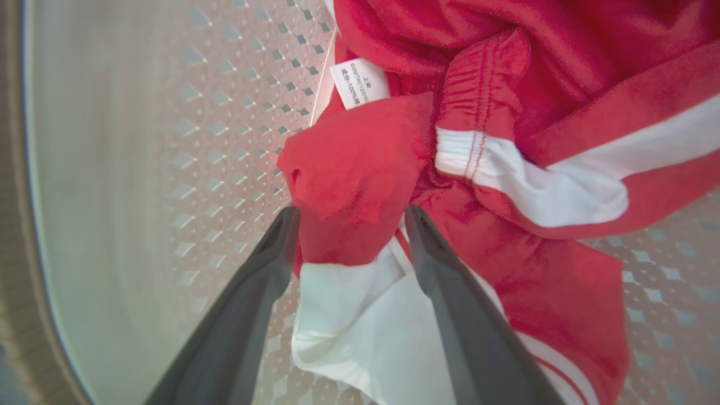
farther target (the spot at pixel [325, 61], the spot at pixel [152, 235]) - the spot at pixel [325, 61]
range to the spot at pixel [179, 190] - 0.116 m
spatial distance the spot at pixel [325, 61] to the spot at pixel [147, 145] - 0.122 m
